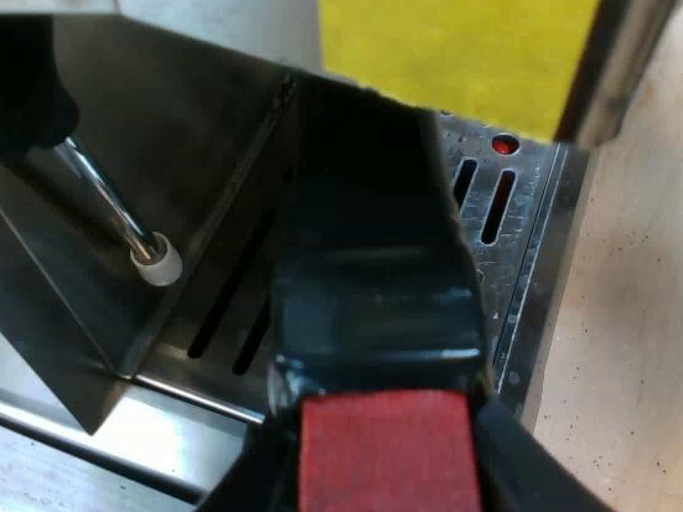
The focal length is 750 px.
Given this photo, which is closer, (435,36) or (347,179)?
(435,36)

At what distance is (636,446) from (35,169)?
23.5cm

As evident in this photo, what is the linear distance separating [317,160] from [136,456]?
0.528 feet

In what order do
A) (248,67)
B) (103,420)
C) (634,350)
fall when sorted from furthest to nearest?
1. (634,350)
2. (248,67)
3. (103,420)

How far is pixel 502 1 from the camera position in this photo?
0.068 metres

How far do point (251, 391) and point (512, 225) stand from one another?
114mm

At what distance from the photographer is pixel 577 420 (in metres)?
0.294

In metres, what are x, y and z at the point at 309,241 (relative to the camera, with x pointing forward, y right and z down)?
(0.096, -0.004, -0.002)

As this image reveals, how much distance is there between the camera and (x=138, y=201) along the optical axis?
226 millimetres

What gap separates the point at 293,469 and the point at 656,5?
2.60 inches

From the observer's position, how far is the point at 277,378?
9.0 centimetres

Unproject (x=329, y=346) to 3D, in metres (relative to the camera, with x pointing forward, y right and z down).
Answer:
(0.088, -0.001, 0.011)

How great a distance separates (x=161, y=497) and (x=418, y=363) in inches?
6.41

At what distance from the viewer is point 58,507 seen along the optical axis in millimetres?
223

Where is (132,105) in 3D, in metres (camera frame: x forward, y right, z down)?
(0.210, -0.057, -0.041)

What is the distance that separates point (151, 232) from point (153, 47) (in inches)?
2.07

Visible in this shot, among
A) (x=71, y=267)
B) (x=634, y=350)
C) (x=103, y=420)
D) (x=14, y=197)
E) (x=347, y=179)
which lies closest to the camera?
(x=347, y=179)

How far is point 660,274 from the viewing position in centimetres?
33.2

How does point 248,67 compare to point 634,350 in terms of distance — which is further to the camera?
point 634,350

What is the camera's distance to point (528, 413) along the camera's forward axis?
25.5 centimetres

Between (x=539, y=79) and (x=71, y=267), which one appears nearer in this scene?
(x=539, y=79)

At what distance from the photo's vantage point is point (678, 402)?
29.9cm

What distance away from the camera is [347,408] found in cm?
8.7
